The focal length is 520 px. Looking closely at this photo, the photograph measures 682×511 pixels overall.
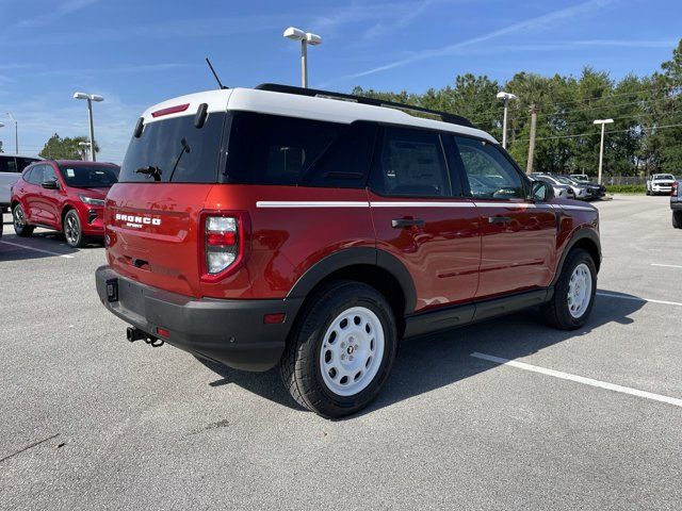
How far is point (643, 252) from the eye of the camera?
1098 centimetres

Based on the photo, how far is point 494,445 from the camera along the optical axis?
2.97 meters

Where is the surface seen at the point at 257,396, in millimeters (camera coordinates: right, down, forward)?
(-573, 968, 3588)

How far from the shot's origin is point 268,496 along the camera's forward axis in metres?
2.47

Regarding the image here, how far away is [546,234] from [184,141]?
3241 mm

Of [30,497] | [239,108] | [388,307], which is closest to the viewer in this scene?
[30,497]

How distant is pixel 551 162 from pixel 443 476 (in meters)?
75.4

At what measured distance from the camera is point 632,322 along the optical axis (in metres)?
5.66

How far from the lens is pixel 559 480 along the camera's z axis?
2635 mm

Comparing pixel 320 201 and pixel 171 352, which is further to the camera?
pixel 171 352

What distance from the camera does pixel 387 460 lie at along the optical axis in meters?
2.79

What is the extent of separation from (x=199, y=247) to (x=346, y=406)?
1350 millimetres

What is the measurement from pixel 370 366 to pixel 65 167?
32.5 feet

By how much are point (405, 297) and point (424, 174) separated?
0.92 meters

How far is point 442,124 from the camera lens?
4.05 metres

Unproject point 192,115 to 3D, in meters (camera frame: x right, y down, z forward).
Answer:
(-0.90, -0.85, 3.18)

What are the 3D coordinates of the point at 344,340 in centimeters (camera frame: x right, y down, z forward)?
(2, 54, 331)

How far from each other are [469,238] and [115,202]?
258 centimetres

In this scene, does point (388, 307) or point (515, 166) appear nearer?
point (388, 307)

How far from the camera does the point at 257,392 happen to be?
3.66m

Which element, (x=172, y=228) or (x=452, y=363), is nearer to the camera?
(x=172, y=228)

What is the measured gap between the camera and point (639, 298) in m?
6.81

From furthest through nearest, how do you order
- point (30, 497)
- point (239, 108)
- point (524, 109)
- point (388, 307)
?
1. point (524, 109)
2. point (388, 307)
3. point (239, 108)
4. point (30, 497)
